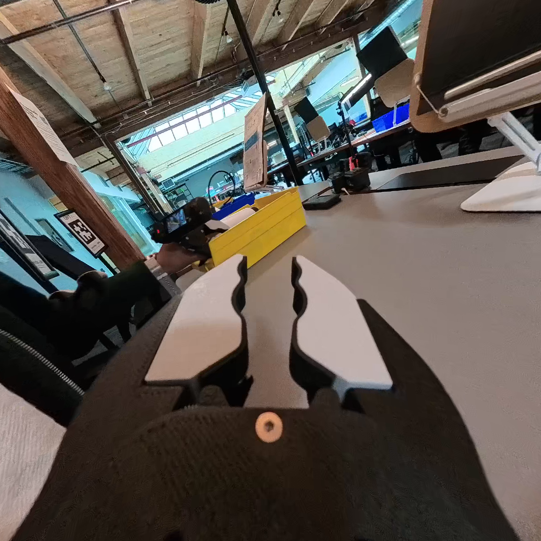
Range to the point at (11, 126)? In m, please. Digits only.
1.346
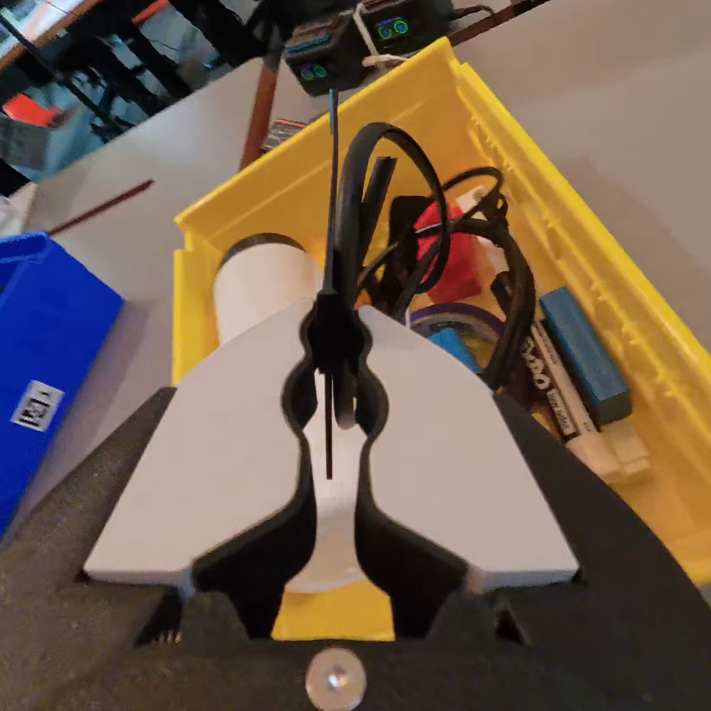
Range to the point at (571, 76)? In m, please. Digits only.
0.370
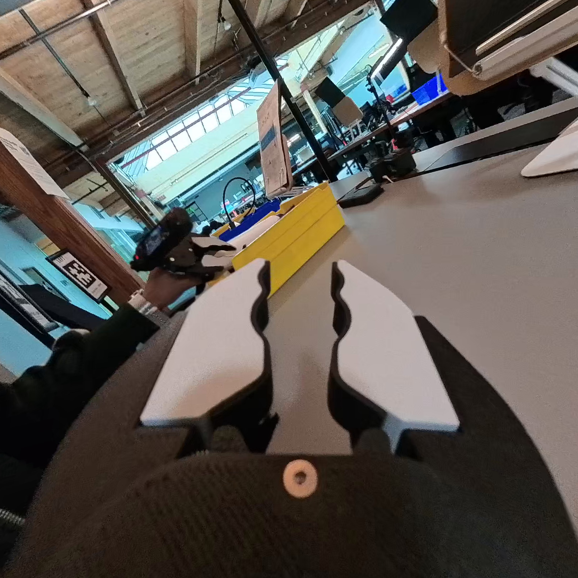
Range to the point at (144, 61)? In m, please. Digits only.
4.565
